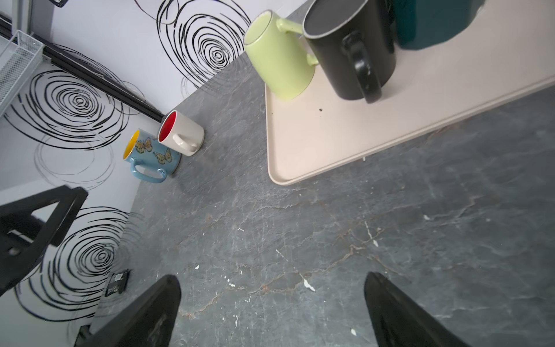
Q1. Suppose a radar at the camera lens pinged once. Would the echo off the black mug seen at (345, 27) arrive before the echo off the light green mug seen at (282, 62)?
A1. yes

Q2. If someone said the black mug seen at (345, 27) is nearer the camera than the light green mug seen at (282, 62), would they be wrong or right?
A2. right

